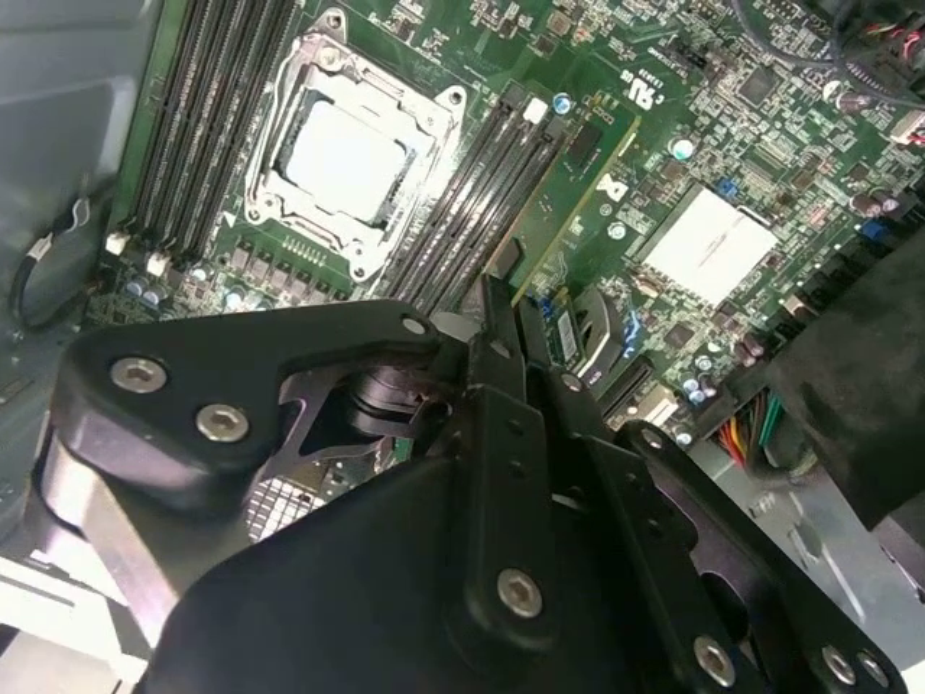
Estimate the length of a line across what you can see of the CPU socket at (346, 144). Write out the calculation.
Real span ≈ 7.7 cm
Opposite edges: (274, 104), (434, 193)
Apparent span = √((434 − 274)² + (193 − 104)²) = 183 px
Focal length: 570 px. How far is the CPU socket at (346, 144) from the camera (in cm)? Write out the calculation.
Distance = focal length × real span / apparent span = 570 × 7.7 / 183 = 24.0 cm
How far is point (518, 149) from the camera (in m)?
0.247
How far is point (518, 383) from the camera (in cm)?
11.6
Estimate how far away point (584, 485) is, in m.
0.097
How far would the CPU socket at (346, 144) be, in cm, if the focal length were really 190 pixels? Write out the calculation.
Distance = focal length × real span / apparent span = 190 × 7.7 / 183 = 8.0 cm
